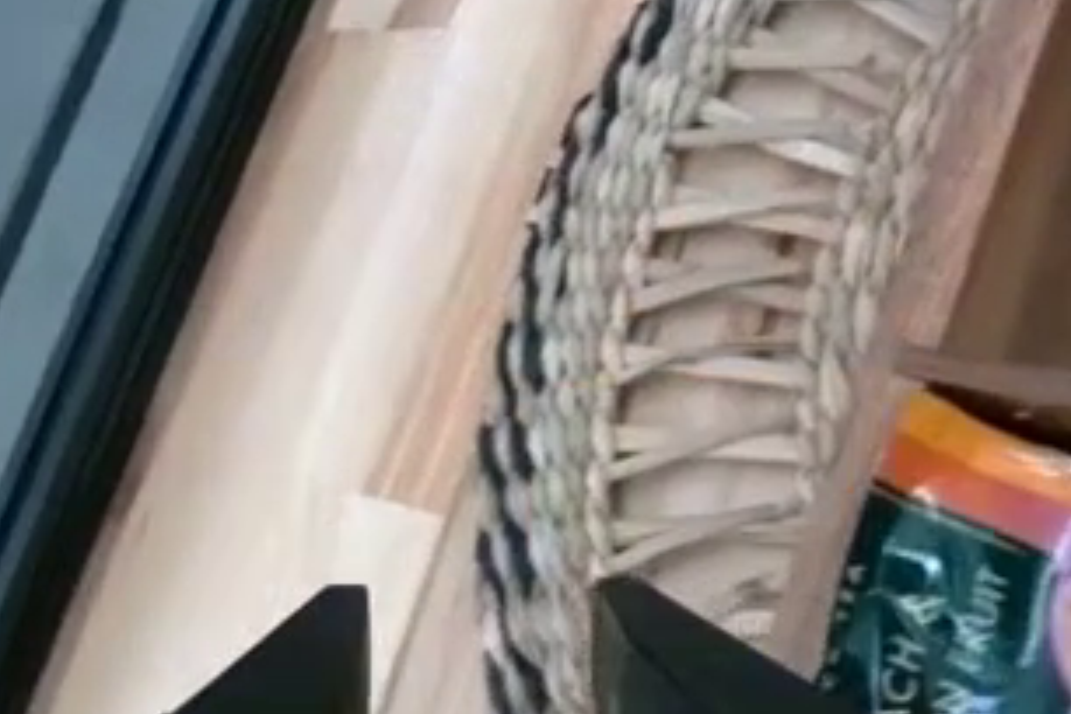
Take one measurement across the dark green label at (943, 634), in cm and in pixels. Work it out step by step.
Real span ≈ 2.6 cm
Endpoints: (838, 593), (1059, 679)
Apparent span = √((1059 - 838)² + (679 - 593)²) = 237 px
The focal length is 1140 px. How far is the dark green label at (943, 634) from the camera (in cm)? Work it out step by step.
Distance = focal length × real span / apparent span = 1140 × 2.6 / 237 = 12.5 cm
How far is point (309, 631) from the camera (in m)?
0.093
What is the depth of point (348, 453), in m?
0.251
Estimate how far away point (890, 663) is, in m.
0.131
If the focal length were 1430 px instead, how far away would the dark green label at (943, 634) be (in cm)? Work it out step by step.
Distance = focal length × real span / apparent span = 1430 × 2.6 / 237 = 15.7 cm
